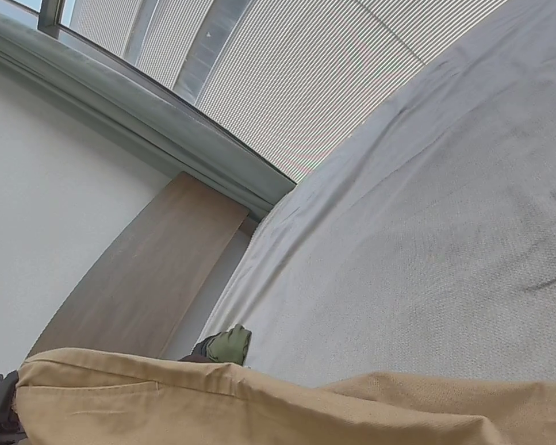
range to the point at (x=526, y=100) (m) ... 0.26
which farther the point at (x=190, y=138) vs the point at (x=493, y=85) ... point at (x=190, y=138)
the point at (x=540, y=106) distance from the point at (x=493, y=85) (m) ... 0.14
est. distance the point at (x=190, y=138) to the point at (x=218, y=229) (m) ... 0.41
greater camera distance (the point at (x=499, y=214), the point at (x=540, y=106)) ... point at (x=540, y=106)
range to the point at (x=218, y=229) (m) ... 1.37
